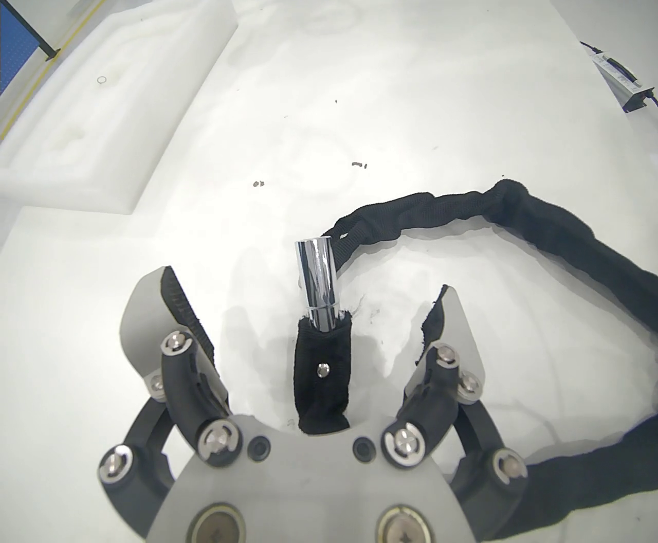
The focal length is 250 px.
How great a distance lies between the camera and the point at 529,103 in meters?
0.18

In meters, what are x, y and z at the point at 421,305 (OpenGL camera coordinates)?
(0.062, -0.017, -0.143)

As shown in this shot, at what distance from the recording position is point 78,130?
227mm

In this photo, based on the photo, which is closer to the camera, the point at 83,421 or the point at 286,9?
the point at 83,421

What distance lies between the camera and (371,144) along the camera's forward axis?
191mm

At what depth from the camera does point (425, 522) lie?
0.05 m

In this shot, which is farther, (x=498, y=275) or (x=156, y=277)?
(x=498, y=275)

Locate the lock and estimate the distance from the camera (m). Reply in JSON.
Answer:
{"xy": [320, 303], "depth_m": 0.113}

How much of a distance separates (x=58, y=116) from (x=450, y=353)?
1.402 feet

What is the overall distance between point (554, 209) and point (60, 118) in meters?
0.45

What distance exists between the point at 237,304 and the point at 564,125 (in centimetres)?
27.3

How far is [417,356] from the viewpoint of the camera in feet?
0.44

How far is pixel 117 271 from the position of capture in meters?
0.19

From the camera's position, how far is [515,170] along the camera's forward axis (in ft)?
0.53

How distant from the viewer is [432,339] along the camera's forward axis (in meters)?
0.10

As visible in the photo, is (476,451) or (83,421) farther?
(83,421)

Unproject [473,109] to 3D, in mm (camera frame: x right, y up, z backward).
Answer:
(126, 132, -186)

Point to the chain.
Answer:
[560, 231]

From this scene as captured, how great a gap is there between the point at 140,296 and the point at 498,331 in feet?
0.57
